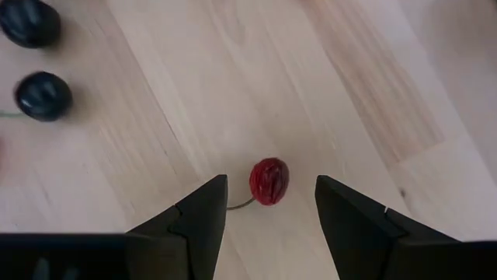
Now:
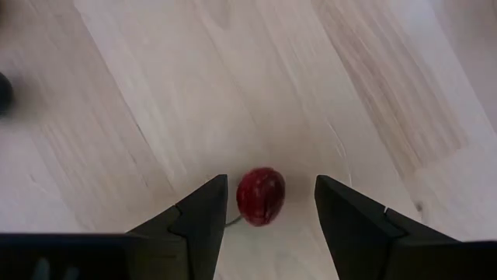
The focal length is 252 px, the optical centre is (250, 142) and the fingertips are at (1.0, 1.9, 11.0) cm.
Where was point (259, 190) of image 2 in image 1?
[267, 175]
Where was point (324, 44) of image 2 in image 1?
[322, 58]
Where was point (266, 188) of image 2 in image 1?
[273, 174]
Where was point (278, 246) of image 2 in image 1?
[285, 224]
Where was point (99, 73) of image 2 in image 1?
[138, 80]
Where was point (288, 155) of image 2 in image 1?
[291, 147]
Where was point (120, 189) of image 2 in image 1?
[154, 176]
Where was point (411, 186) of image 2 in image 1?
[395, 175]
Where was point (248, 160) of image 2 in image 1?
[258, 152]
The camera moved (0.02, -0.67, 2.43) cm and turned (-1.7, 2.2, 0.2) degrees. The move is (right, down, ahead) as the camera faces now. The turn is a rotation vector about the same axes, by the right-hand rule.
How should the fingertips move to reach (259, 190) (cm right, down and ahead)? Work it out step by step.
In image 1: (267, 175)
Lens distortion: small
Corrected for the turn = (267, 175) rotated by (1.7, -2.2, -0.2) degrees = (257, 167)
Disparity in y = 167 - 190 = -23 px
Pixels from centre = 167 - 142 = 25 px
Depth = (focal length * move down - pixels from centre * move ahead) / disparity = (252 * (-0.67) - 25 * 2.43) / (-23) = (-168.84 - 60.75) / (-23) = -229.59 / (-23) = 10.0 cm
Right of the camera = (x - centre x) * depth / focal length = (259 - 250) * 10.0 / 252 = 0.4 cm
Down from the camera = (y - centre y) * depth / focal length = (190 - 142) * 10.0 / 252 = 1.9 cm
Offset = (right, down, depth) - fingertips = (0.4, 1.9, 10.0) - (1.0, 1.9, 11.0) = (-0.6, 0.0, -1.0) cm
Would the fingertips close on that exact spot? yes
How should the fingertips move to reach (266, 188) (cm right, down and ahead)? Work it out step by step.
In image 1: (273, 174)
Lens distortion: small
Corrected for the turn = (273, 174) rotated by (1.7, -2.2, -0.2) degrees = (263, 166)
Disparity in y = 166 - 188 = -22 px
Pixels from centre = 166 - 142 = 24 px
Depth = (focal length * move down - pixels from centre * move ahead) / disparity = (252 * (-0.67) - 24 * 2.43) / (-22) = (-168.84 - 58.32) / (-22) = -227.16 / (-22) = 10.3 cm
Right of the camera = (x - centre x) * depth / focal length = (266 - 250) * 10.3 / 252 = 0.7 cm
Down from the camera = (y - centre y) * depth / focal length = (188 - 142) * 10.3 / 252 = 1.9 cm
Offset = (right, down, depth) - fingertips = (0.7, 1.9, 10.3) - (1.0, 1.9, 11.0) = (-0.3, 0.0, -0.7) cm
Would the fingertips close on that exact spot? yes
